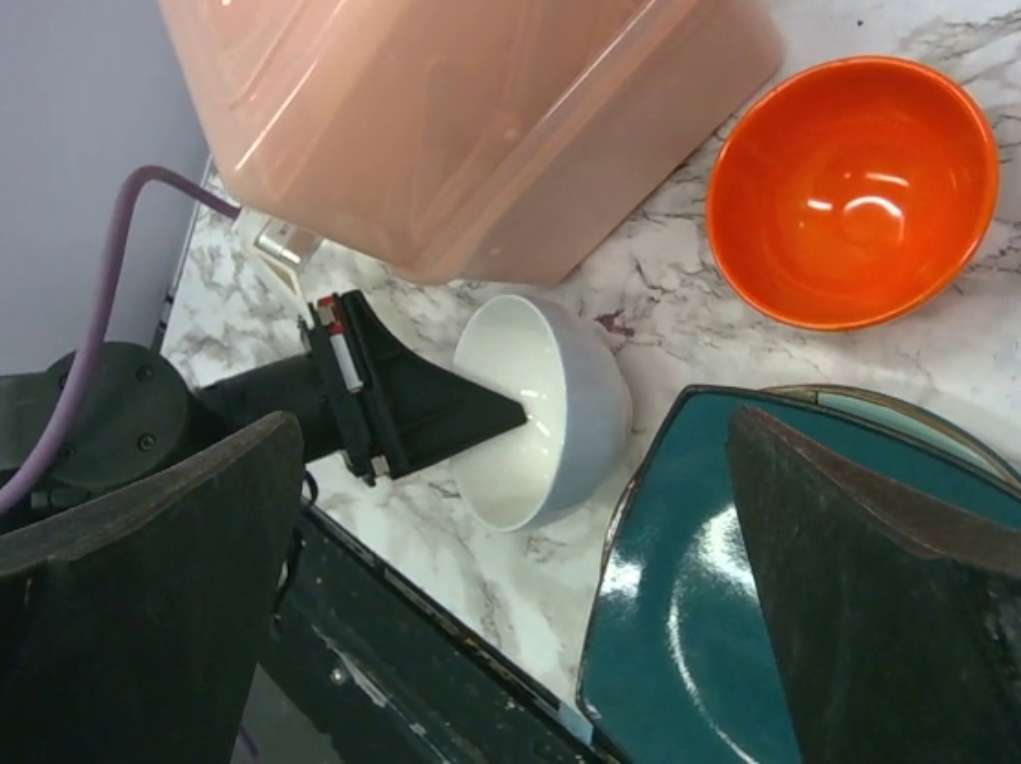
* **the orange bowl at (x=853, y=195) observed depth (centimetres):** 31.2
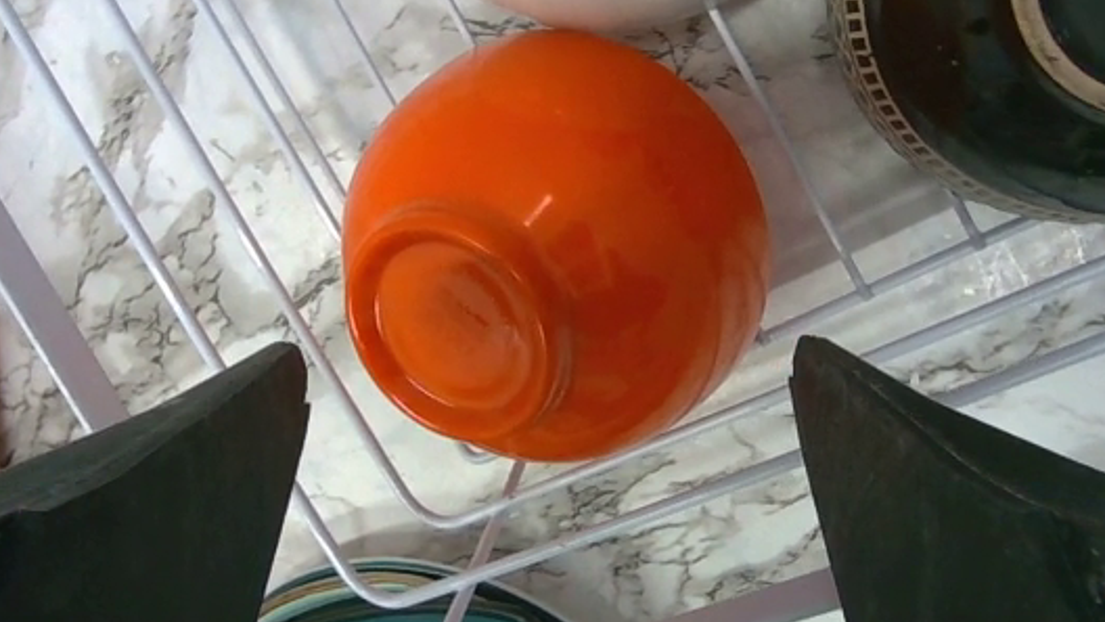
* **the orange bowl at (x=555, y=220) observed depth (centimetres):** 16.4
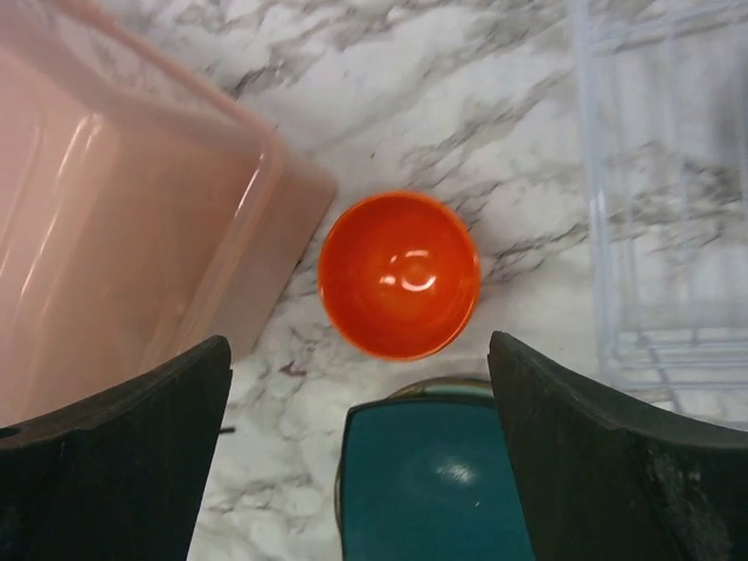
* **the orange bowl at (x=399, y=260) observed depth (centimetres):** 33.1
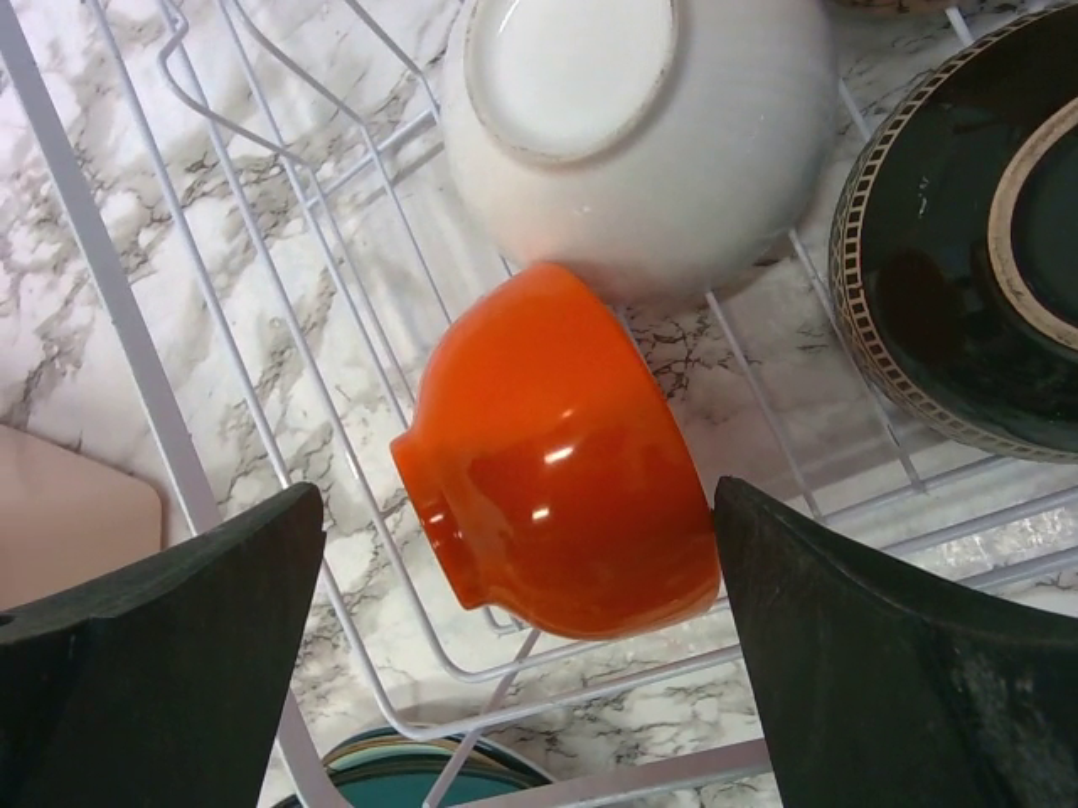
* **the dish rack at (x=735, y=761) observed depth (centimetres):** 13.3
